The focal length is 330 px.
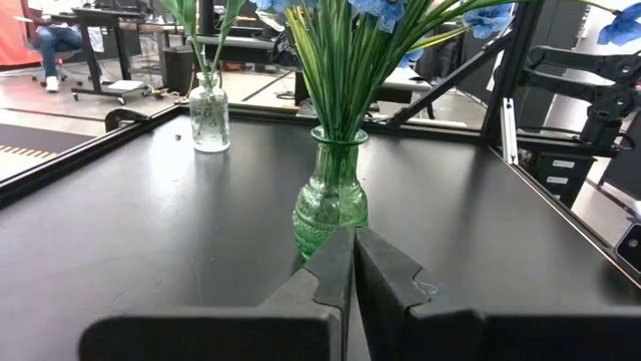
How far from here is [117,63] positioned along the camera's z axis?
168.87 inches

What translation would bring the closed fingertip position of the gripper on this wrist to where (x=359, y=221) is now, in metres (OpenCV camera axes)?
(0.023, 0.015, 0.190)

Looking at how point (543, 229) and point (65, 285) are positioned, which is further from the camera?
point (543, 229)

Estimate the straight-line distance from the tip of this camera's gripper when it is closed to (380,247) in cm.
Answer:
2.3

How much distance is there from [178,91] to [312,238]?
4.475 meters

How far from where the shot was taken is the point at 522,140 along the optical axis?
2.396 feet

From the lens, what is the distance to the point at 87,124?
2.943 meters

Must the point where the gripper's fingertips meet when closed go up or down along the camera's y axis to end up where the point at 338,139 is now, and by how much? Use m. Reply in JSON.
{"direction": "up", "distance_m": 0.056}

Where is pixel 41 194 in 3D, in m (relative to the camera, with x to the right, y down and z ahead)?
(-0.358, 0.013, 0.408)

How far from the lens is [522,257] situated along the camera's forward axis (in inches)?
14.34

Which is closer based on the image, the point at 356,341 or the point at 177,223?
the point at 356,341

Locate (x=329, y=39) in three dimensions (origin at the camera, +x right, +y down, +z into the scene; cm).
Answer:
(0.4, -10.9, 24.4)

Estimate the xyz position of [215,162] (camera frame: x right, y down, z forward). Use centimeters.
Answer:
(-17.5, -3.4, 52.7)

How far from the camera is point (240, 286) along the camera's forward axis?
0.294 m

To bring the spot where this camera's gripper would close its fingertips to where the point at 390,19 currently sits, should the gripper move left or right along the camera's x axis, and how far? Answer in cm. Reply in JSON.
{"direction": "right", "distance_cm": 3.5}

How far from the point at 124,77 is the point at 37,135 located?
1743 millimetres

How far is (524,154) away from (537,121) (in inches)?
133.03

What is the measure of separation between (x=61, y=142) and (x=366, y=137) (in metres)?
3.107

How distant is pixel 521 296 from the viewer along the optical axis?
0.309 m

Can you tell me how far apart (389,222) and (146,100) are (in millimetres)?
4120

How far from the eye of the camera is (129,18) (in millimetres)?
3568

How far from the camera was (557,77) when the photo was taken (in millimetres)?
684

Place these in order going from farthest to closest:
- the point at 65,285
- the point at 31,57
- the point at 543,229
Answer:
the point at 31,57, the point at 543,229, the point at 65,285

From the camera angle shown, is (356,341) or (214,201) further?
(214,201)

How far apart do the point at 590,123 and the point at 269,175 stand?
2.394 feet

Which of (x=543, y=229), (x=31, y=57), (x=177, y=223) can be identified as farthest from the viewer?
(x=31, y=57)

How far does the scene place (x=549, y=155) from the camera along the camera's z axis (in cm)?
71.7
